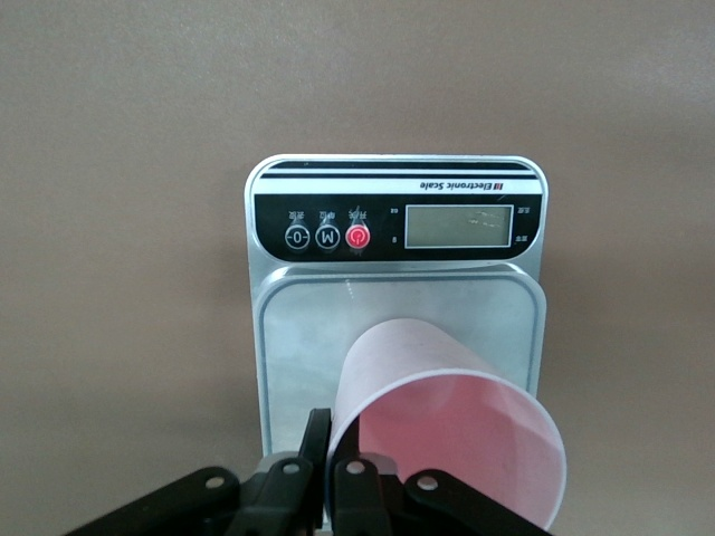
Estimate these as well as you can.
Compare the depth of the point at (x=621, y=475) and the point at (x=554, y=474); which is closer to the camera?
point at (x=554, y=474)
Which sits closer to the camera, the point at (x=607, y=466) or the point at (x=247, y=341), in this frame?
point at (x=247, y=341)
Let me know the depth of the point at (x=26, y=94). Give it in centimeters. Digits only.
20.1
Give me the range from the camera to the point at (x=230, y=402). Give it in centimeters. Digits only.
25.1
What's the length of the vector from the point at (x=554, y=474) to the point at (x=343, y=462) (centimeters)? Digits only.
6.9
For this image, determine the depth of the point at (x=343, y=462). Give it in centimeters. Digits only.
12.0
